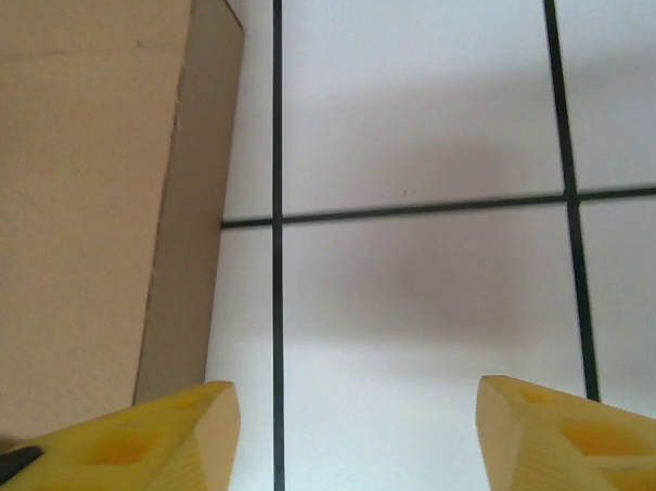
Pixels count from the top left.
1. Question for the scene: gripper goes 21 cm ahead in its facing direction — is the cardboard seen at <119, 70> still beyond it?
No.
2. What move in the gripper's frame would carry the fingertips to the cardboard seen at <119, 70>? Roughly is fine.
Left 10 cm, up 6 cm, forward 13 cm.
